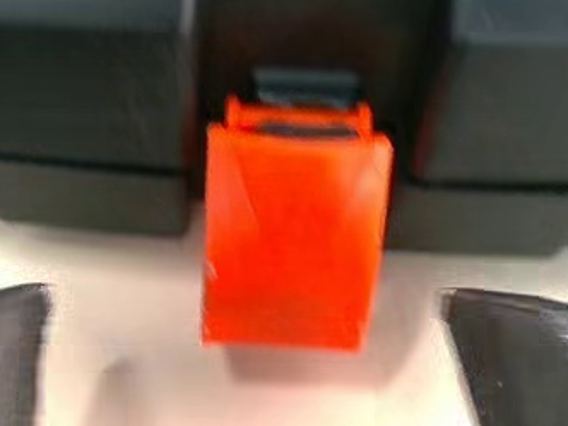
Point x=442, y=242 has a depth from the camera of 12.5 centimetres.
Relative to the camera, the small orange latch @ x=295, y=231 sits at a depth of 9.8 centimetres.
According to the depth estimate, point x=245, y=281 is 10.1 centimetres from the camera.
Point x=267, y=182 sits 9.6 centimetres from the camera.
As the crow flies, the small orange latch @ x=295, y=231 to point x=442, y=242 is 3.8 centimetres.
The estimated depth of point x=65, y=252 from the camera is 13.0 centimetres.
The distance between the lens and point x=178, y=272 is 12.8 centimetres.
